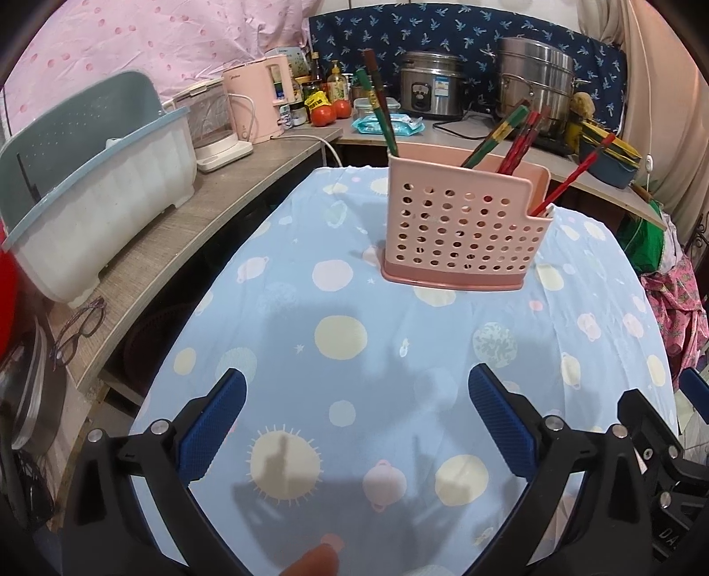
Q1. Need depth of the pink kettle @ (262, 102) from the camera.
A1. 57.0 centimetres

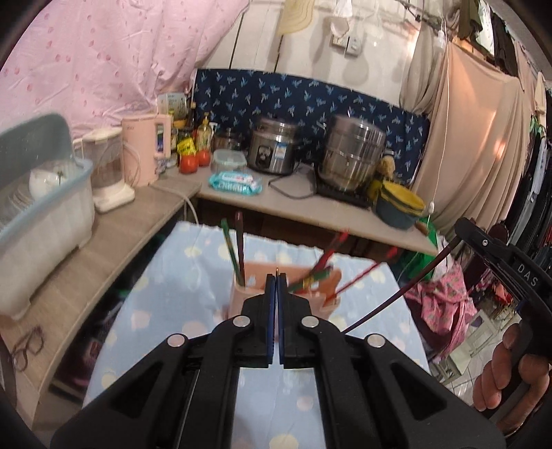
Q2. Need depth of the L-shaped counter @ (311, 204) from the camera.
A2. 84.1 centimetres

